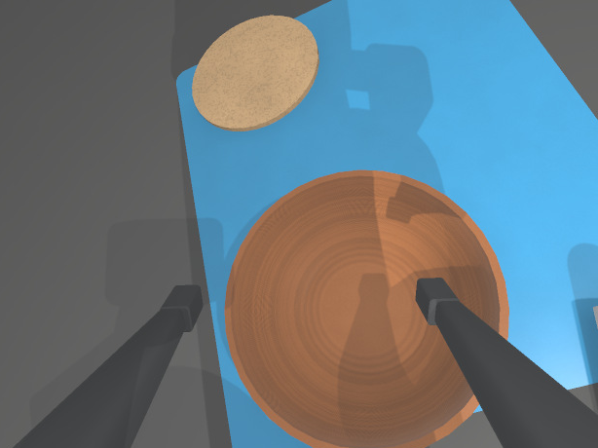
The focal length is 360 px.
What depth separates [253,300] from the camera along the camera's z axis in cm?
17.7

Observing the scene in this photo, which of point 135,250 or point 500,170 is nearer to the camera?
point 500,170

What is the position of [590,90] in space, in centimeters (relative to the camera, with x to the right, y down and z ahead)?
(15.3, -7.0, 18.9)

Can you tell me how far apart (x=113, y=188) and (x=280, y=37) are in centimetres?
16.4

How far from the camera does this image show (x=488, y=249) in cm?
13.8

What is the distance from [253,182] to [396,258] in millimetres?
103

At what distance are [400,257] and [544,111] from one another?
0.111 meters

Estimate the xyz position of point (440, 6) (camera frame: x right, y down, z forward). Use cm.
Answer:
(9.2, -14.1, 23.4)

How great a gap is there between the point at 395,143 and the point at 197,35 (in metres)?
0.195

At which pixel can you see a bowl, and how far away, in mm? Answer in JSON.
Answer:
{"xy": [358, 313], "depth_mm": 183}

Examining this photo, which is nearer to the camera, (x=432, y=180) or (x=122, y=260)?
(x=432, y=180)

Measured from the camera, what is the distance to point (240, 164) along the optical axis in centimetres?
24.1

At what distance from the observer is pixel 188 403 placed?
0.653ft

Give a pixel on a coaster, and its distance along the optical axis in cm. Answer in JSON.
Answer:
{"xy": [255, 73], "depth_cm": 25.8}

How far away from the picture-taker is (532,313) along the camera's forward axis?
0.164m

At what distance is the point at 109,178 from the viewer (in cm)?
27.3

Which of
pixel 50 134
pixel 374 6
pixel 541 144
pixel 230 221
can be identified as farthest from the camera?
pixel 50 134

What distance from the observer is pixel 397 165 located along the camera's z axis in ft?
0.680

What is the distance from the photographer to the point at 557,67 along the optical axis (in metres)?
0.198
